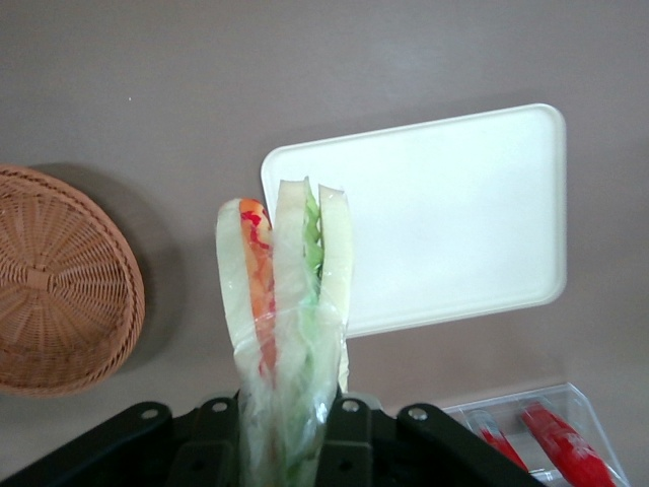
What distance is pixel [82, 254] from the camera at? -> Depth: 19.3 inches.
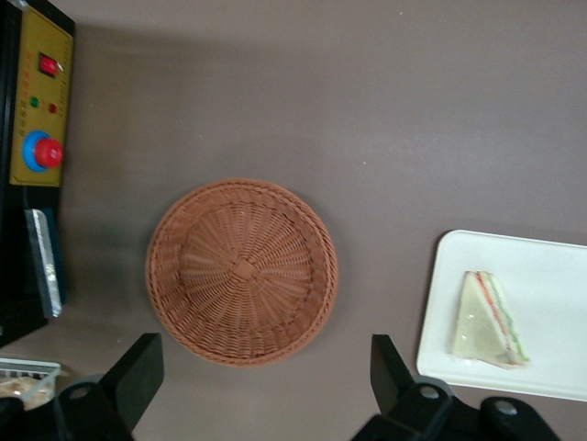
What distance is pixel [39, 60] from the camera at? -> Depth: 18.5 inches.
